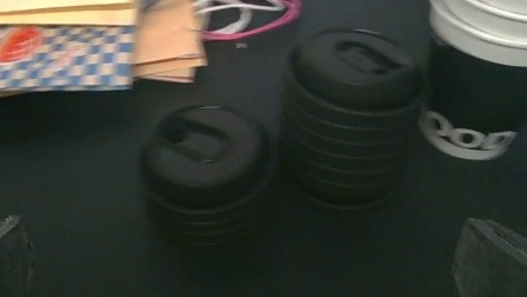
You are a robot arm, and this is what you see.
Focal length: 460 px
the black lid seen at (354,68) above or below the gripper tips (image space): above
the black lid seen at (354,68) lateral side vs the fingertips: right
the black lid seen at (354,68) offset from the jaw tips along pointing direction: 0.174 meters
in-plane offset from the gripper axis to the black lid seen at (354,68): right: 0.066 meters and down: 0.035 meters
